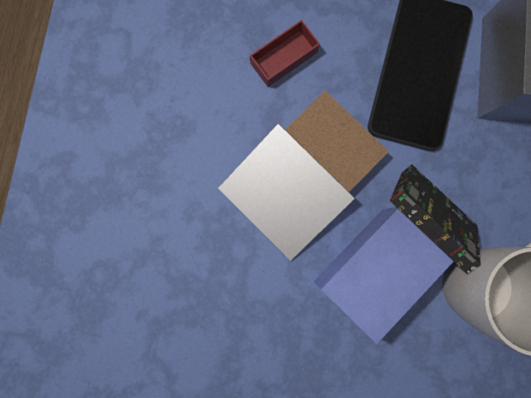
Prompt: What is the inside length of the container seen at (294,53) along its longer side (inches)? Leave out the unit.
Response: 2.4

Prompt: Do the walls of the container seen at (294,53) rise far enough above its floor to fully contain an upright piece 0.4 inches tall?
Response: yes

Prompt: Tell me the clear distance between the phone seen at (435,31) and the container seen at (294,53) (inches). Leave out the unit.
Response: 2.7

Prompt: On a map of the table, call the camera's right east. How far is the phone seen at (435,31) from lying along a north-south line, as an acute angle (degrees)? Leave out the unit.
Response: 15

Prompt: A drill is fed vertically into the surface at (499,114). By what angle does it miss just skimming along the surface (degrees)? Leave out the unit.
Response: 0

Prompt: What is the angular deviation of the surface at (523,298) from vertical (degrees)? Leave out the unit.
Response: 8

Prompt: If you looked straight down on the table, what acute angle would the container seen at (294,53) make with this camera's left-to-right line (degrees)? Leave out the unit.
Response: 36

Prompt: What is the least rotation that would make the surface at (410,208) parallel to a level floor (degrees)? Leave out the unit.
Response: 37

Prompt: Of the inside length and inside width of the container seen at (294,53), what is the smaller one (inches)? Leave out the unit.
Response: 1.1

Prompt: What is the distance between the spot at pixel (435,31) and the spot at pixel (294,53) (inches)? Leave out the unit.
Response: 5.8

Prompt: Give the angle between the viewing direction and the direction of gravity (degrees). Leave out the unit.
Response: 5

